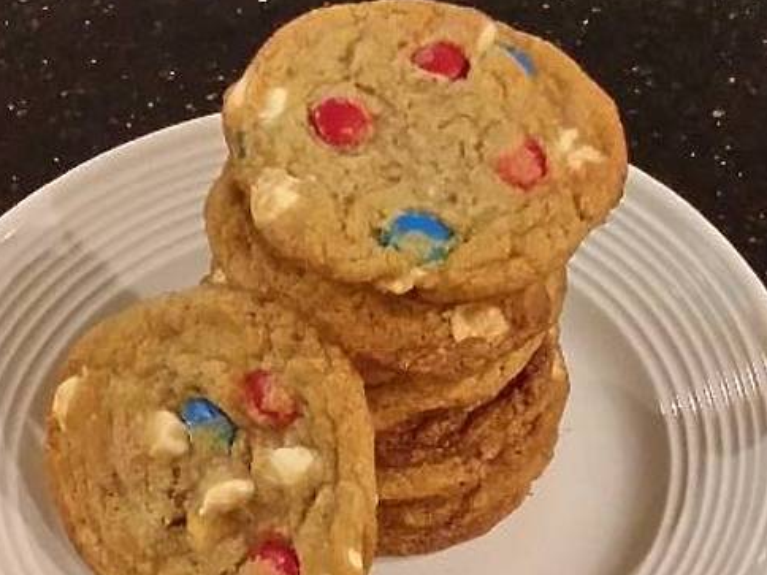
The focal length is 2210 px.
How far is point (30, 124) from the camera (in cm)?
56.5
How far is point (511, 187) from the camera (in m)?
0.419
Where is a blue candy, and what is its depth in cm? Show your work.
Pixel: (419, 235)
Edge pixels: (385, 225), (454, 243)
Span in the image = √((454 - 385)² + (243 - 225)²) = 71 px
Physical span ≈ 1.3 cm
Depth = focal length · physical span / span in the image = 2210 · 1.3 / 71 = 40.5 cm
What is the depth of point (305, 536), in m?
0.418
